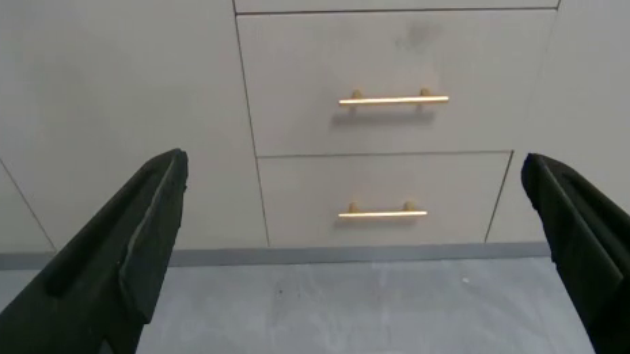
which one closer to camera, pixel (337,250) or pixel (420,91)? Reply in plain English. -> Checking pixel (337,250) against pixel (420,91), the one with less depth is pixel (420,91).
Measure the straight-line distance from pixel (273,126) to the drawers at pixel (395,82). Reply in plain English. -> Straight-line distance, pixel (273,126) to the drawers at pixel (395,82): 7.5 inches.
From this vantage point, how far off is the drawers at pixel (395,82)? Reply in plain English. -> The distance from the camera to the drawers at pixel (395,82) is 24.4 inches.
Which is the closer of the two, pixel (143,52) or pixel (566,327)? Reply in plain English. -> From the camera's viewpoint, the closer of pixel (143,52) and pixel (566,327) is pixel (143,52).
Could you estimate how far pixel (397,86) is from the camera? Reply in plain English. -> Judging by eye, pixel (397,86) is 24.6 inches from the camera.
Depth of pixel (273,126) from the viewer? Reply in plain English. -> The camera is separated from pixel (273,126) by 26.4 inches.
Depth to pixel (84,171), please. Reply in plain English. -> The z-distance from the camera to pixel (84,171) is 28.7 inches.
